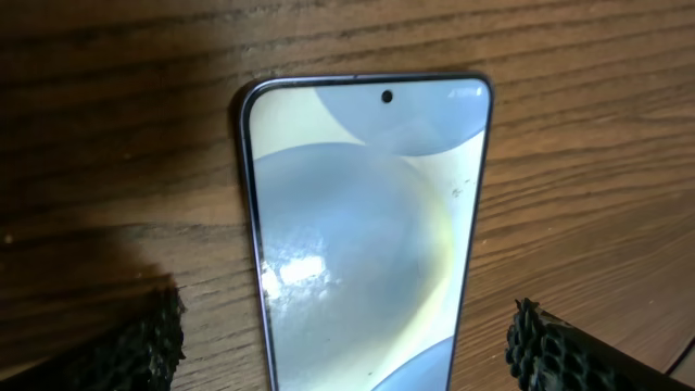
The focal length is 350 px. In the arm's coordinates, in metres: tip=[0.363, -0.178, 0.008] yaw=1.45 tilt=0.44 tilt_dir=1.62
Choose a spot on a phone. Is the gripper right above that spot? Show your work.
Phone: pixel (363, 144)
Where the gripper would land: (322, 285)
Error right in the image ≈ 0.013 m
Error up in the image ≈ 0.043 m
Image right, in the arm's axes = (cos(yaw), sin(yaw)) = (cos(1.45), sin(1.45)) = (0.121, 0.993)
Image up, in the arm's axes = (-sin(yaw), cos(yaw)) = (-0.993, 0.121)
Move = error right · image right + error up · image up = 0.013 · (0.121, 0.993) + 0.043 · (-0.993, 0.121) = (-0.041, 0.018) m
Target = tip + move = (0.363, -0.178) + (-0.041, 0.018) = (0.322, -0.160) m
Length of the move = √((-0.041)² + 0.018²) = 0.045 m
Lined up (within 0.02 m)? 0.045 ≥ 0.02, so no
